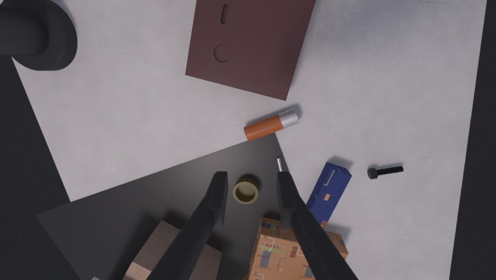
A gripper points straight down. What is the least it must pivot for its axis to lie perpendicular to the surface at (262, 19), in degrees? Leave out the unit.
0
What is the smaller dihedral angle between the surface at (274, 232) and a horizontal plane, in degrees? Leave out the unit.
90
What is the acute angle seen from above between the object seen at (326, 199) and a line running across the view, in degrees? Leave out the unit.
72
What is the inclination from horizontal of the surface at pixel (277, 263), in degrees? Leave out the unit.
0
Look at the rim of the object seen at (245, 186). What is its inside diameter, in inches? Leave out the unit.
1
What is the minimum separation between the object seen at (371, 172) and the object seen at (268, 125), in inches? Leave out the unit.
5
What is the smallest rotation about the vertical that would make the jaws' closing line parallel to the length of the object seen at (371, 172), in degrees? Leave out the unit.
13
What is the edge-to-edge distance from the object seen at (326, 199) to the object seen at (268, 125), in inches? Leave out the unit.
3
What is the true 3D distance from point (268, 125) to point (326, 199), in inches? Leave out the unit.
5
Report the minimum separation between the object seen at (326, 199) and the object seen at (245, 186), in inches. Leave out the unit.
3
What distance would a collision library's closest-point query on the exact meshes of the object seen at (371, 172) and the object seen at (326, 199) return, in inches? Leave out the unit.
1
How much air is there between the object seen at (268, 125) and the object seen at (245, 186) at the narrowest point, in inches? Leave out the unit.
2
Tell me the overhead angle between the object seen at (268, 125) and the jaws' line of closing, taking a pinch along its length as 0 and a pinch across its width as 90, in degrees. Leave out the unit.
22
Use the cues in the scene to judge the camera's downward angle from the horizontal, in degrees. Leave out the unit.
72
